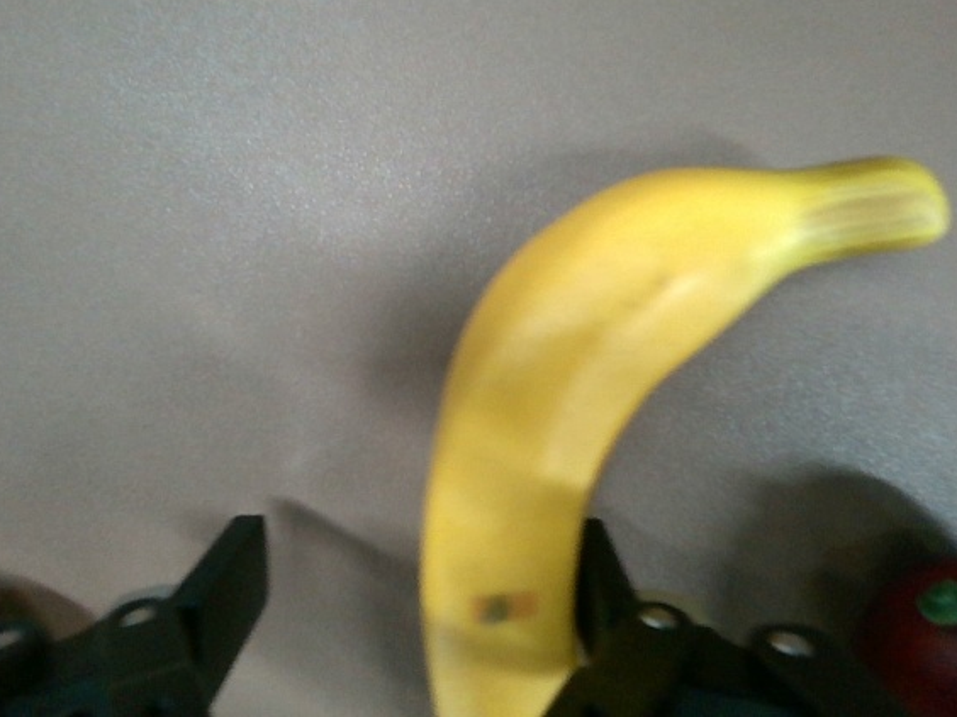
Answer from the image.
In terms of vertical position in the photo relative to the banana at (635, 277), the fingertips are further down.
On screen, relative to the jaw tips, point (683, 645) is lower.
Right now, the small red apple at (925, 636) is 11 cm from the gripper tips.
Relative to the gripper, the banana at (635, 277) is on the right.
